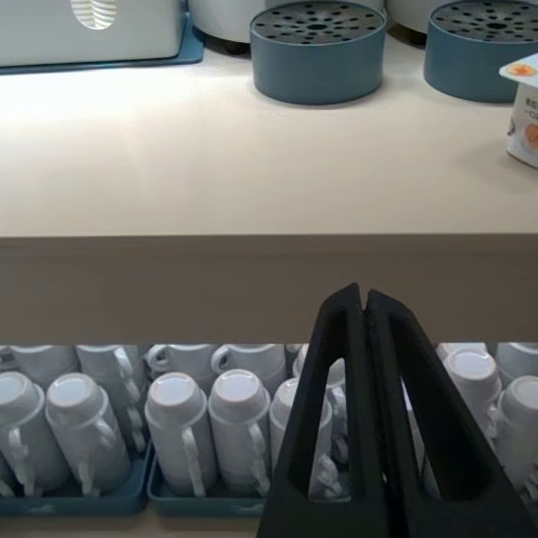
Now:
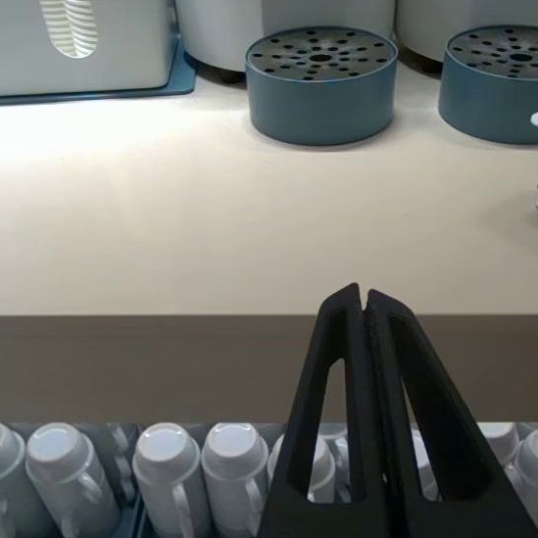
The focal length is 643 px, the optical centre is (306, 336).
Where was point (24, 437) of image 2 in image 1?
[43, 387]
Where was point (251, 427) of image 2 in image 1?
[253, 374]
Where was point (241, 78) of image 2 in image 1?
[245, 49]
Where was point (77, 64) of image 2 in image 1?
[97, 35]
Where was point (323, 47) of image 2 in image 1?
[319, 18]
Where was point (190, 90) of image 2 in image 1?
[199, 60]
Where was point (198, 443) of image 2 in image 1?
[205, 391]
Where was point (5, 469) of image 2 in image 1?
[26, 415]
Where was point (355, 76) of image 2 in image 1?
[347, 41]
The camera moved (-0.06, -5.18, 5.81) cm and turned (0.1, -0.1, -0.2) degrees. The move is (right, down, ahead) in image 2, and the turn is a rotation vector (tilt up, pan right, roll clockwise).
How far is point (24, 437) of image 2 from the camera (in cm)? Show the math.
In image 1: (43, 387)
Lens distortion: small
Without the rotation = (43, 387) rotated by (-0.1, 0.1, 0.2) degrees = (44, 387)
Parallax in y = 387 - 437 = -50 px
Pixels from centre = 387 - 336 = 51 px
Depth = (focal length * move down - pixels from centre * move ahead) / parallax = (643 * (-5.18) - 51 * 5.81) / (-50) = (-3330.74 - 296.31) / (-50) = -3627.05 / (-50) = 72.5 cm
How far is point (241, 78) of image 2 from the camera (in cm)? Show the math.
In image 1: (245, 49)
Lens distortion: small
Without the rotation = (245, 49) rotated by (-0.1, 0.1, 0.2) degrees = (247, 50)
Parallax in y = 50 - 78 = -28 px
Pixels from centre = 50 - 336 = -286 px
Depth = (focal length * move down - pixels from centre * move ahead) / parallax = (643 * (-5.18) - (-286) * 5.81) / (-28) = (-3330.74 - (-1661.66)) / (-28) = -1669.08 / (-28) = 59.6 cm
